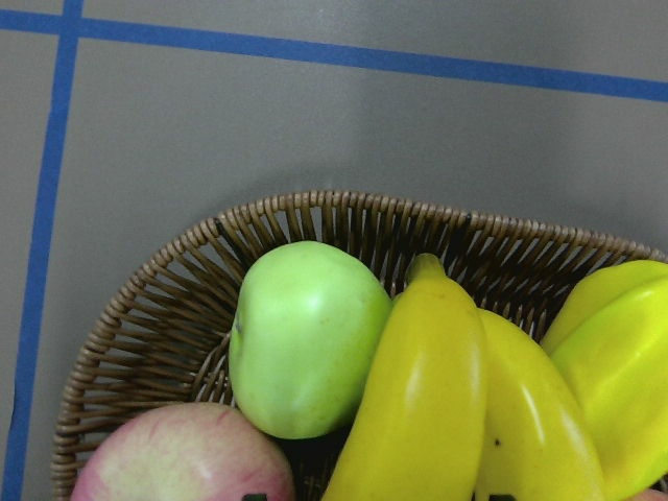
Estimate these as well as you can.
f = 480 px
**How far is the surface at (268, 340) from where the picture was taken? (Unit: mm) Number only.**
170

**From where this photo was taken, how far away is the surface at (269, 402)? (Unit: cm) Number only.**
17.1

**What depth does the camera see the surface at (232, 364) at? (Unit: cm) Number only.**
18.9

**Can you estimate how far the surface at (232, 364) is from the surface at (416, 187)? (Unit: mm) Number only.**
123

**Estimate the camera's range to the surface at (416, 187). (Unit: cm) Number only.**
24.1

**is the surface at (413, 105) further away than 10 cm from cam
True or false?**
true

